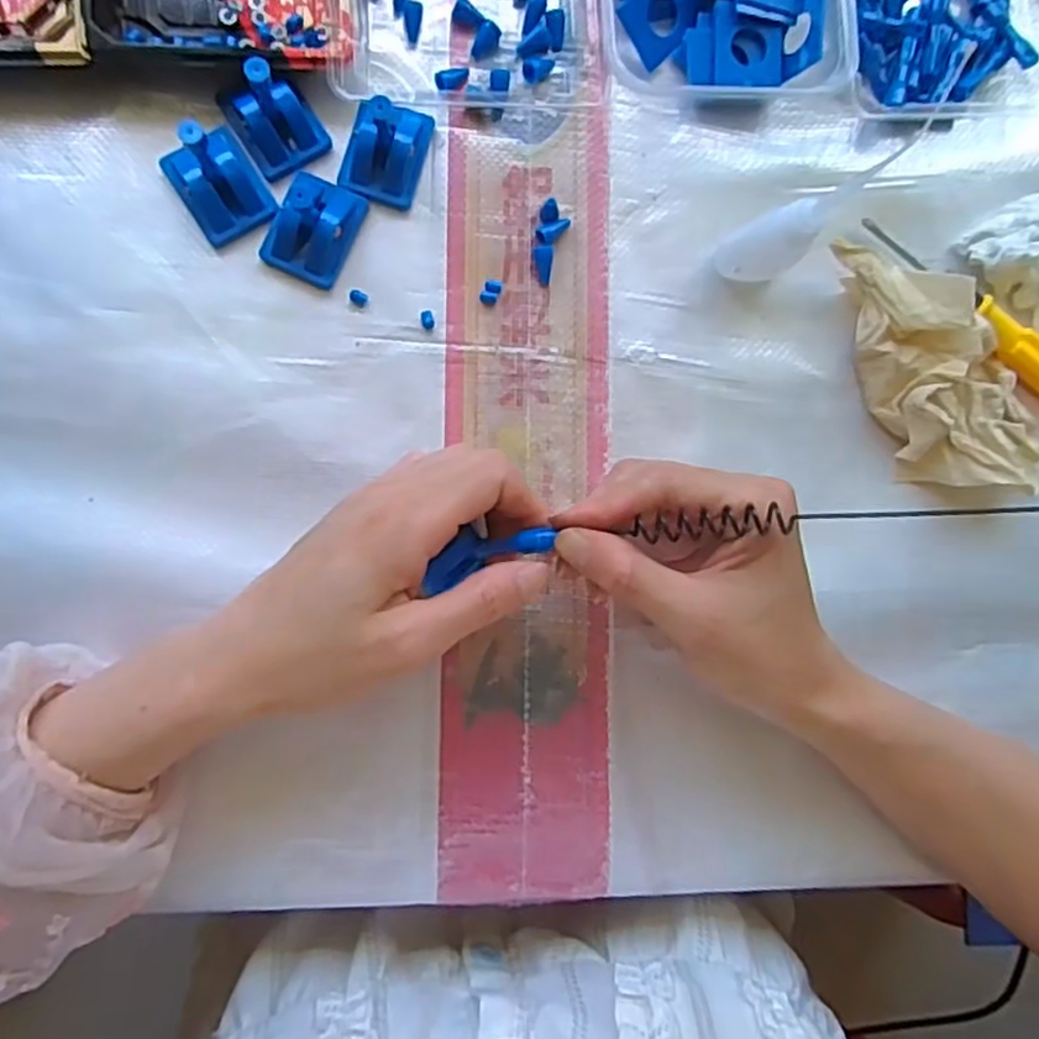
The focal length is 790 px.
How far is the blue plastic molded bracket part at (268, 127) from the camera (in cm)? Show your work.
Edge pixels: (243, 62), (313, 162)
True span ≈ 5.1 cm
Apparent span = √((313 − 243)² + (162 − 62)²) = 122 px
Distance from the camera = focal length × true span / apparent span = 790 × 5.1 / 122 = 33.0 cm
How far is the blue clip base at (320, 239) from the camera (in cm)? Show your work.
Edge pixels: (336, 184), (292, 277)
True span ≈ 4.5 cm
Apparent span = √((336 − 292)² + (277 − 184)²) = 103 px
Distance from the camera = focal length × true span / apparent span = 790 × 4.5 / 103 = 34.5 cm
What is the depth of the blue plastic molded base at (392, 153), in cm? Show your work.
Edge pixels: (401, 105), (370, 202)
True span ≈ 4.5 cm
Apparent span = √((401 − 370)² + (202 − 105)²) = 102 px
Distance from the camera = focal length × true span / apparent span = 790 × 4.5 / 102 = 34.9 cm
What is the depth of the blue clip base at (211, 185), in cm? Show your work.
Edge pixels: (182, 121), (255, 231)
True span ≈ 5.4 cm
Apparent span = √((255 − 182)² + (231 − 121)²) = 132 px
Distance from the camera = focal length × true span / apparent span = 790 × 5.4 / 132 = 32.3 cm
